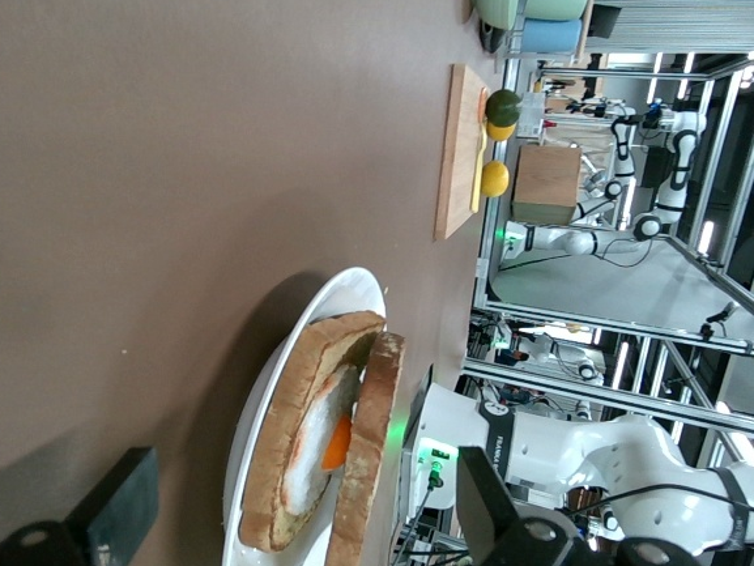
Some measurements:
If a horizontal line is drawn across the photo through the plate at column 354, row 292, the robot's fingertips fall below it.
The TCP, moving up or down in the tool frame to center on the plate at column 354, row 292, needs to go 3.3 cm up.
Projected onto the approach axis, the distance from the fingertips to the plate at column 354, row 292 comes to 15.4 cm.
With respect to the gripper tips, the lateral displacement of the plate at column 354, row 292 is 1.9 cm to the right.
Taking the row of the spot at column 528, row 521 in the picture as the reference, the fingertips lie above it.
